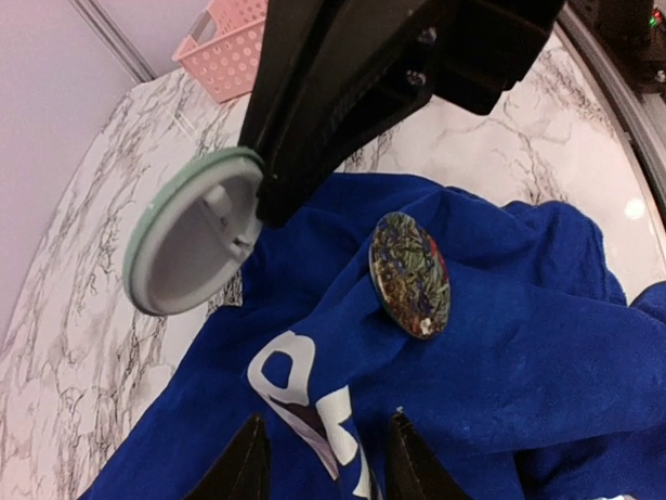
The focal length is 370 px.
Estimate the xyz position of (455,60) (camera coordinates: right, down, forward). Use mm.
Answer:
(41, -62, 106)

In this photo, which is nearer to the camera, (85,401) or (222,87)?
(85,401)

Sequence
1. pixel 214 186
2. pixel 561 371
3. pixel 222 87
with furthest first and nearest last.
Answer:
pixel 222 87
pixel 561 371
pixel 214 186

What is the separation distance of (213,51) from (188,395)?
0.334m

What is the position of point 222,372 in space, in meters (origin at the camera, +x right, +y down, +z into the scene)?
(-0.073, 0.081, 0.229)

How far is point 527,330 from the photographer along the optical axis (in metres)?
0.116

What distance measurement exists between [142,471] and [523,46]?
0.319 metres

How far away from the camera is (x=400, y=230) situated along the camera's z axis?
11.8cm

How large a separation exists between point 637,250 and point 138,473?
1.209 ft

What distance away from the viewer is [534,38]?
0.085 metres

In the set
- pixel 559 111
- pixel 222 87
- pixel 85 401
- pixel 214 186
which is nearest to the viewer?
pixel 214 186

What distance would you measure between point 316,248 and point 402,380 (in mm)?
128

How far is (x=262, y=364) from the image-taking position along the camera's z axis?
101 millimetres

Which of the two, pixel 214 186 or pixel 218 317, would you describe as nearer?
pixel 214 186

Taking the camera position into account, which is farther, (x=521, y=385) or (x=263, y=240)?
(x=263, y=240)

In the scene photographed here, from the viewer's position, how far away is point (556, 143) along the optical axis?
0.230 m

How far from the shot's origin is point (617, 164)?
0.667 feet

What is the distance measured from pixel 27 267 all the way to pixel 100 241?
0.647 ft

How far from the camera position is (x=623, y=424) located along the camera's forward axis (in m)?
0.082

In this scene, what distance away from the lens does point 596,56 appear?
271mm

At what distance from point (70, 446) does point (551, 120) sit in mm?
495

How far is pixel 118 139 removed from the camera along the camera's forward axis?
0.496 metres

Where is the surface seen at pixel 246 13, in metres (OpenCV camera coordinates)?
(-0.131, -0.360, 0.475)
